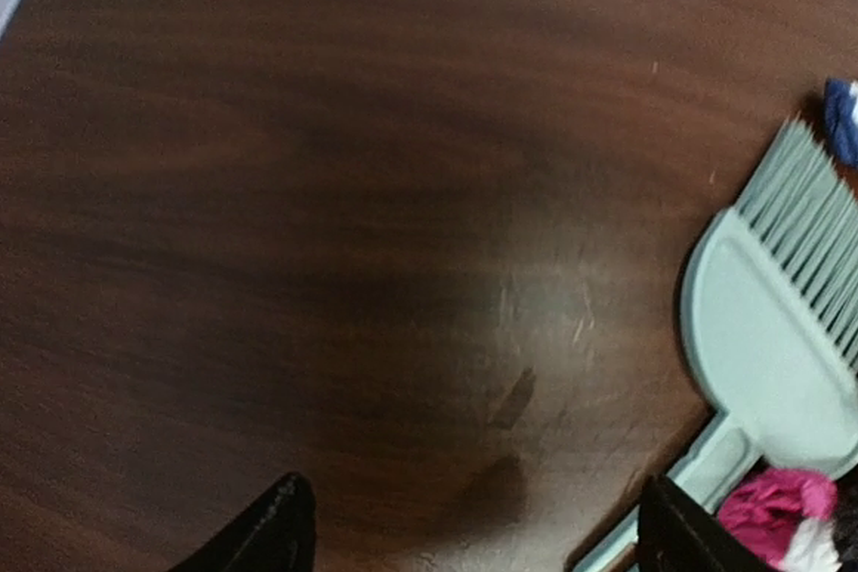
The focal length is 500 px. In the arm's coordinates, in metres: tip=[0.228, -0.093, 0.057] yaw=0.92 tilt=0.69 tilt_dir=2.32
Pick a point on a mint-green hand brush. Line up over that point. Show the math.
Mint-green hand brush: pixel (799, 291)
Where the gripper would land: (453, 463)
Offset right in the image ~ 0.129 m
Offset up in the image ~ 0.052 m
Image right, in the arm's axes = (cos(yaw), sin(yaw)) = (cos(0.92), sin(0.92)) = (0.606, 0.796)
Image up, in the arm's axes = (-sin(yaw), cos(yaw)) = (-0.796, 0.606)
Move = offset right * image right + offset up * image up = 0.129 * (0.606, 0.796) + 0.052 * (-0.796, 0.606) = (0.037, 0.134) m
Goal = tip + move = (0.228, -0.093) + (0.037, 0.134) = (0.265, 0.041) m
Distance to move = sqrt(0.037**2 + 0.134**2) = 0.139 m
Lined up before the move (within 0.02 m)? 0.139 >= 0.02, so no
